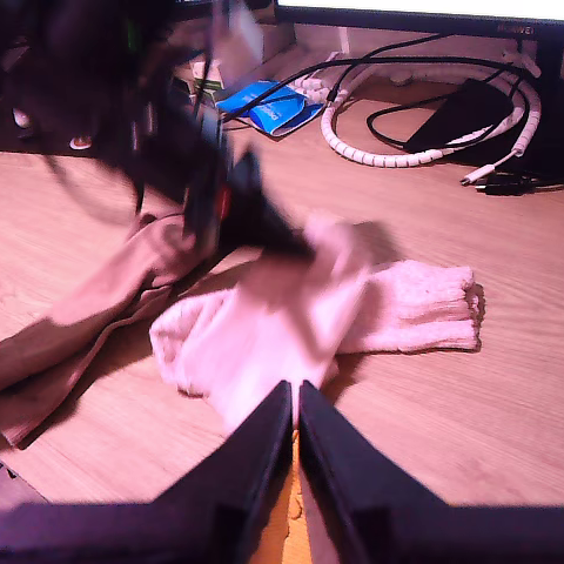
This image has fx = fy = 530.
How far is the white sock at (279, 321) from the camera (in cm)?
39.1
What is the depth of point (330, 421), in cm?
10.6
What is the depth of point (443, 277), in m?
0.39
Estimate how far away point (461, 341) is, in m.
0.36
